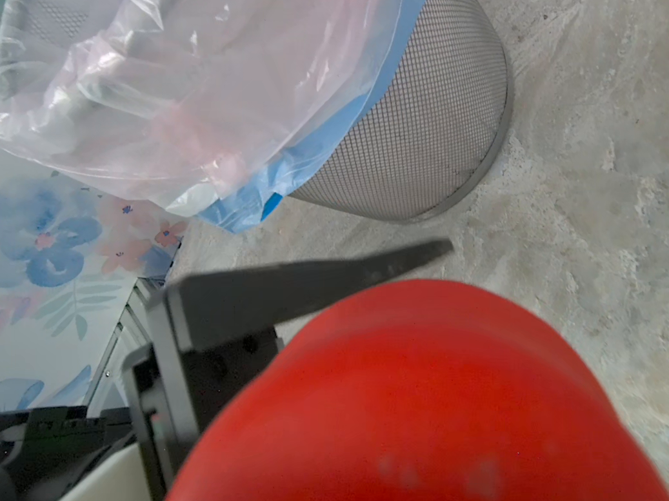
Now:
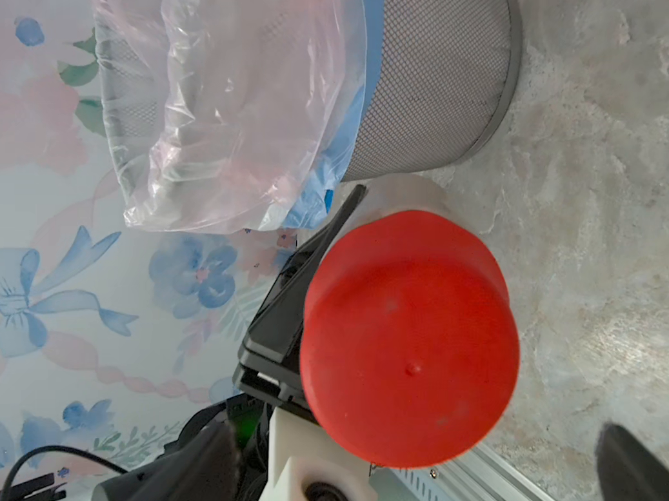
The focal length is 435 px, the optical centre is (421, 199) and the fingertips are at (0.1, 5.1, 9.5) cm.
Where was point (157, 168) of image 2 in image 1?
[72, 72]
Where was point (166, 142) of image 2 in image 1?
[104, 42]
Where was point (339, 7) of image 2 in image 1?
out of view
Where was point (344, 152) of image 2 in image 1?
[313, 158]
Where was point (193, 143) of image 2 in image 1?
[143, 60]
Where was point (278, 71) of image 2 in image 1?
[282, 31]
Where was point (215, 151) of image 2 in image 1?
[165, 86]
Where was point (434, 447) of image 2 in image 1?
out of view
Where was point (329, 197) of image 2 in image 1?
[273, 204]
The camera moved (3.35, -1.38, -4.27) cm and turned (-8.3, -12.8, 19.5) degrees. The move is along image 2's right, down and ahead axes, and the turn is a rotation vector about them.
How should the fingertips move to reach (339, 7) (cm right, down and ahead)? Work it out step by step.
In image 1: out of view, so can't triangulate
Depth ≈ 23.8 cm
Right of the camera ≈ -4.5 cm
Down from the camera ≈ -9.8 cm
From the fingertips = (right, down, depth) − fingertips = (-4.5, -9.8, 23.8) − (0.1, 5.1, 9.5) = (-4.6, -14.9, 14.3) cm
Between the fingers? no
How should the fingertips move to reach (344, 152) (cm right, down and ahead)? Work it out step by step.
In image 1: (313, 158)
Lens distortion: small
Without the rotation = (313, 158) rotated by (8.3, 12.8, -19.5) degrees = (392, 119)
Shift in x = 392 − 344 = 48 px
Pixels from centre = 392 − 421 = -29 px
Depth = (focal length × move right − pixels from centre × move ahead) ÷ shift = (435 × 3.35 − (-29) × (-4.27)) ÷ 48 = (1457.25 − 123.83) ÷ 48 = 1333.42 ÷ 48 = 27.8 cm
Right of the camera ≈ -4.9 cm
Down from the camera ≈ -2.8 cm
From the fingertips = (right, down, depth) − fingertips = (-4.9, -2.8, 27.8) − (0.1, 5.1, 9.5) = (-5.0, -7.9, 18.3) cm
Between the fingers? no
